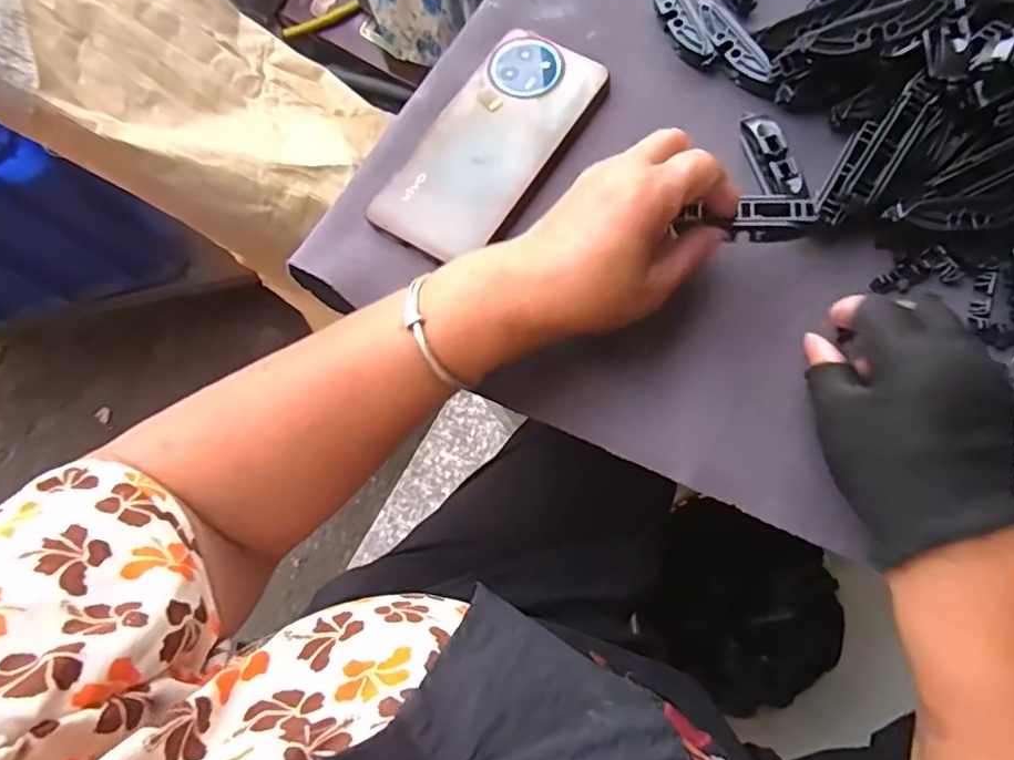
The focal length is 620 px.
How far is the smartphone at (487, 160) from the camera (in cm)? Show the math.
Opposite edges: (567, 49), (412, 247)
Actual size across the line of sight ≈ 15.5 cm
Size in pixels = sqrt((567 - 412)^2 + (247 - 49)^2) = 251 px
Distance from the camera = focal length * actual size / size in pixels = 620 * 15.5 / 251 = 38.3 cm
